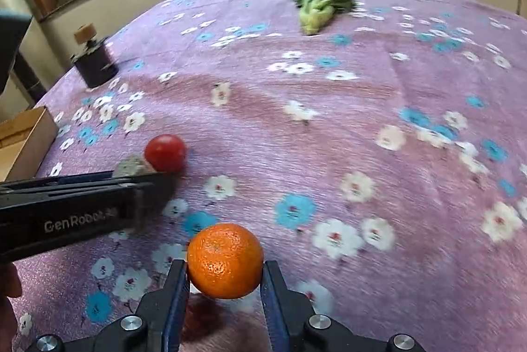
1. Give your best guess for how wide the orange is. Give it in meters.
0.031 m
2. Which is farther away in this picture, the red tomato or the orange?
the red tomato
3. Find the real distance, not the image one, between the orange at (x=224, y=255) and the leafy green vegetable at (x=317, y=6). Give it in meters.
0.347 m
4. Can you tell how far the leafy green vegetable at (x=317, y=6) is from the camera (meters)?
0.297 m
